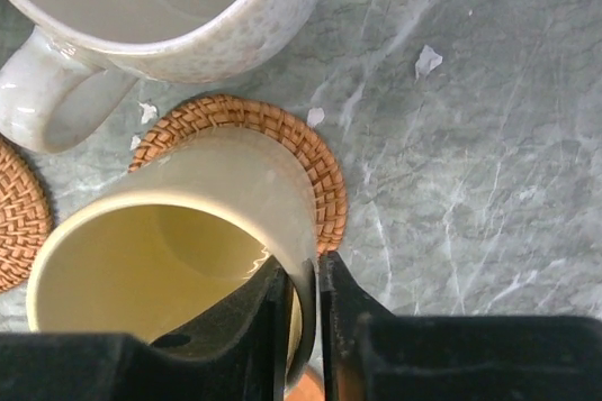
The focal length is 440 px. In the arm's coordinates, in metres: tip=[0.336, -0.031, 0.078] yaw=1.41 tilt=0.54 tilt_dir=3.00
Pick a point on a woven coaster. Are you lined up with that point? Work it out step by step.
Woven coaster: pixel (5, 222)
Going straight down, the gripper lands at: (315, 253)
Offset right in the image ≈ -0.155 m
Offset up in the image ≈ -0.016 m (measured parallel to the ground, though from here the point appears above the landing spot)
Image right, in the arm's axes = (cos(yaw), sin(yaw)) = (cos(1.41), sin(1.41)) = (0.160, 0.987)
Image up, in the arm's axes = (-sin(yaw), cos(yaw)) = (-0.987, 0.160)
Move = offset right × image right + offset up × image up = -0.155 × (0.160, 0.987) + (-0.016) × (-0.987, 0.160) = (-0.009, -0.156) m
Target = tip + move = (0.336, -0.031) + (-0.009, -0.156) = (0.327, -0.187) m
Length of the move = √((-0.009)² + (-0.156)²) = 0.156 m
Lined up (within 0.02 m)? 0.156 ≥ 0.02, so no
